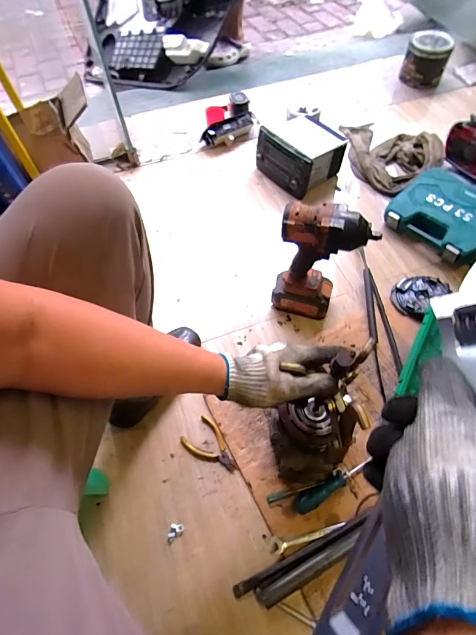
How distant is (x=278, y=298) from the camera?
2.676 ft

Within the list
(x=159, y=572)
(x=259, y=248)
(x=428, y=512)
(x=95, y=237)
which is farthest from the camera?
(x=259, y=248)

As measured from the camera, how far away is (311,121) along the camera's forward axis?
1.114 m

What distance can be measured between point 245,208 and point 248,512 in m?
0.807

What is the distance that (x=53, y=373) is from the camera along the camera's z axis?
1.046 ft

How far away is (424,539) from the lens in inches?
5.34

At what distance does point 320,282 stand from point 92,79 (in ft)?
5.700

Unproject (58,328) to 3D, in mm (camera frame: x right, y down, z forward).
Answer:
(-155, 9, 313)

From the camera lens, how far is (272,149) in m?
1.050

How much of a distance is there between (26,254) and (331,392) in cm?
34.8

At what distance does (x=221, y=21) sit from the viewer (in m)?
1.459

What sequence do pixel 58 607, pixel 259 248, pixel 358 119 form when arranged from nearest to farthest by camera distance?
pixel 58 607 < pixel 259 248 < pixel 358 119

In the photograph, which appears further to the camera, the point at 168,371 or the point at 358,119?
the point at 358,119

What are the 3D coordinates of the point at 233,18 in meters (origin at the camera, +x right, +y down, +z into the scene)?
(-0.023, -1.486, 1.800)

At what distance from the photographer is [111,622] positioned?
0.262 m

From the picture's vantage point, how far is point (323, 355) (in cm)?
44.3

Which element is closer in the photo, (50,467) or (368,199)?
(50,467)

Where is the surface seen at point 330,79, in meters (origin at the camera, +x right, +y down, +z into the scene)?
(0.376, -0.966, 1.469)

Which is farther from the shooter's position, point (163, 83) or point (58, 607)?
point (163, 83)

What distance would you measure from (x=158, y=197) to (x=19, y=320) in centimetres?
87.8

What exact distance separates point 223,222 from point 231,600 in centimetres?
87.0

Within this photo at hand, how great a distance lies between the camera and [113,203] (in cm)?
37.6

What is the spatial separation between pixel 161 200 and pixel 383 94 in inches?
40.36
